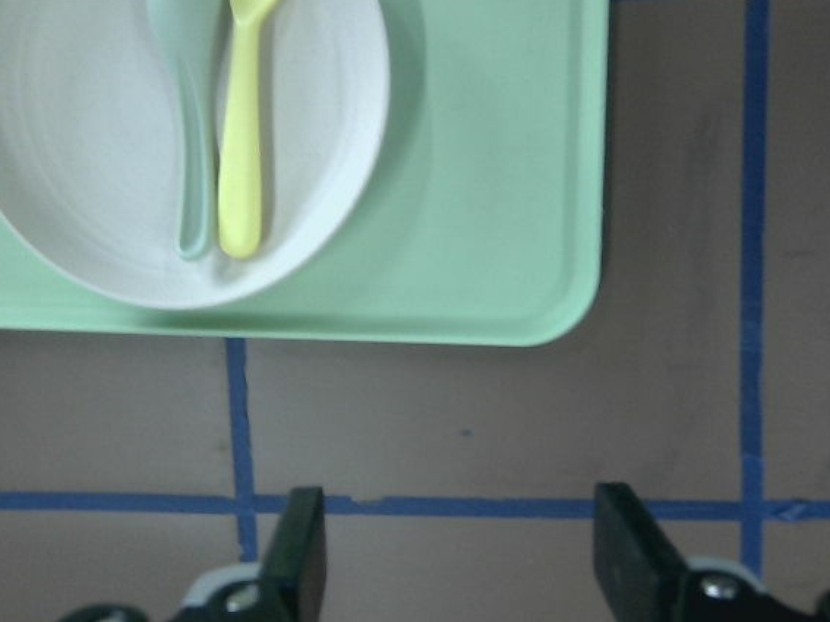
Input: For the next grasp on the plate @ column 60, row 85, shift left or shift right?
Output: left
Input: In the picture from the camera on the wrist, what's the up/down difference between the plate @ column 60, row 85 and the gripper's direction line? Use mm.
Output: up: 129 millimeters
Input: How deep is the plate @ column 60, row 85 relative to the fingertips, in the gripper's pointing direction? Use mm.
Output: 171 millimeters
